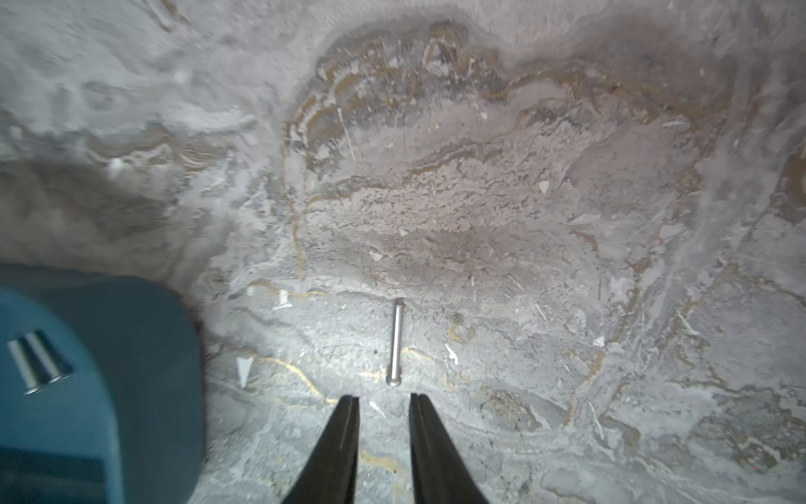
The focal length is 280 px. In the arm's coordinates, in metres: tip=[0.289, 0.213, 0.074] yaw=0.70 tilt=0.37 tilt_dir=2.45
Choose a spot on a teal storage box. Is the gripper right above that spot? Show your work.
Teal storage box: pixel (107, 376)
Where the gripper would land: (398, 334)
Offset right in the image ≈ -0.105 m
Offset up in the image ≈ 0.006 m (measured in the arm's xy plane; from this camera angle, the point appears below the landing spot)
Image right, in the arm's axes = (cos(yaw), sin(yaw)) = (cos(0.70), sin(0.70)) = (0.765, 0.644)
Image up, in the arm's axes = (-sin(yaw), cos(yaw)) = (-0.644, 0.765)
Move = offset right × image right + offset up × image up = -0.105 × (0.765, 0.644) + 0.006 × (-0.644, 0.765) = (-0.084, -0.063) m
Goal = tip + move = (0.289, 0.213) + (-0.084, -0.063) = (0.205, 0.150) m
Length of the move = √((-0.084)² + (-0.063)²) = 0.105 m
Lined up (within 0.02 m)? 0.105 ≥ 0.02, so no
